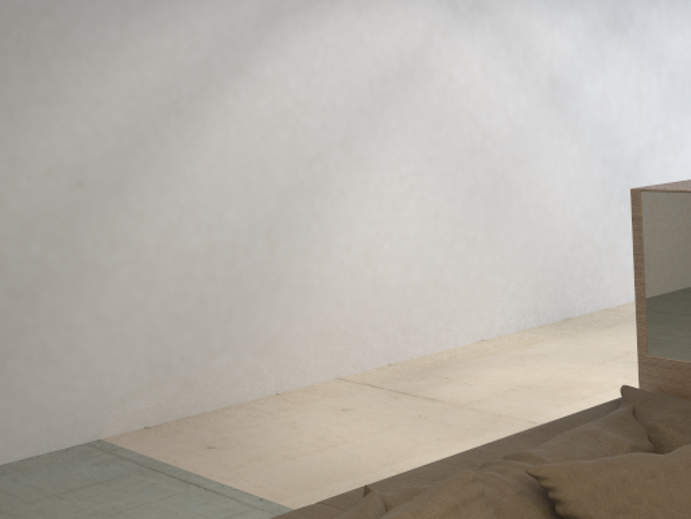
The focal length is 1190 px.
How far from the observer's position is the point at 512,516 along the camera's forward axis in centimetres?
170

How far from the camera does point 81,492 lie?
12.8 ft

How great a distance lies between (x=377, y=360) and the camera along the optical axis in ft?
17.6

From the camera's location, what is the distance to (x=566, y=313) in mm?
6237

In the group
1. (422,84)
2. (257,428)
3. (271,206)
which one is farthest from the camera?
(422,84)

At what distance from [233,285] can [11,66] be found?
126 cm

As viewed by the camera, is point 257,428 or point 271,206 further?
point 271,206

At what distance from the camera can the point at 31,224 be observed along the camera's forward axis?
423cm

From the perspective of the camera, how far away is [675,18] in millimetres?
6741

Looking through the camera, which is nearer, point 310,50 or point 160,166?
point 160,166

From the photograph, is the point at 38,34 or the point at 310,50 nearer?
the point at 38,34

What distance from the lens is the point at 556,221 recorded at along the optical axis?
6.14 metres

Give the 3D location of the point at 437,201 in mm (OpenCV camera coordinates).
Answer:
(428, -272, 5559)

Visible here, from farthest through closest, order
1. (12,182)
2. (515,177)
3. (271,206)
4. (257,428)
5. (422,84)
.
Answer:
1. (515,177)
2. (422,84)
3. (271,206)
4. (257,428)
5. (12,182)

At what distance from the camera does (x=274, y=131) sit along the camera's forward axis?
490 cm

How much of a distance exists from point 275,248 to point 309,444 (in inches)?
38.6

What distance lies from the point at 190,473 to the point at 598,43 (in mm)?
3472

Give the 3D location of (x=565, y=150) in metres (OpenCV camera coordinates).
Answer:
(1.14, -0.57, 6.15)

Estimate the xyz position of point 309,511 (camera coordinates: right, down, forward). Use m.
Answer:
(-0.05, 0.36, 1.75)

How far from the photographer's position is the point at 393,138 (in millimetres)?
5351

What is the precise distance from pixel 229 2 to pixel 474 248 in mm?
1793

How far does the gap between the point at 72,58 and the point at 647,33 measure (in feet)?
11.7

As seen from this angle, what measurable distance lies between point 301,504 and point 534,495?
2.00 metres
